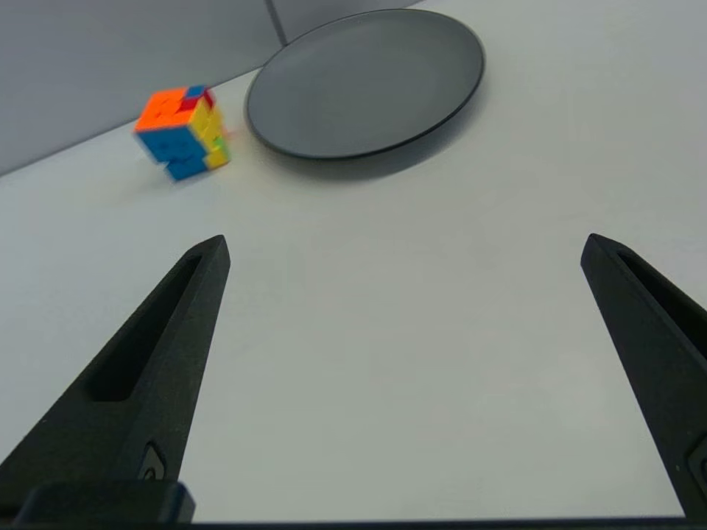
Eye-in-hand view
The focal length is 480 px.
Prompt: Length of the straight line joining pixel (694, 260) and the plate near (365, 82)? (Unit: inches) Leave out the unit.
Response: 12.5

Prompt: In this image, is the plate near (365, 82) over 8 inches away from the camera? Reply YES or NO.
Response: YES

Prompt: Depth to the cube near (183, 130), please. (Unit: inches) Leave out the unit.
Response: 16.1

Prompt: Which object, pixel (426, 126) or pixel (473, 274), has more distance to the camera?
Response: pixel (426, 126)

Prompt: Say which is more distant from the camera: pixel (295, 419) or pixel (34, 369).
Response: pixel (34, 369)

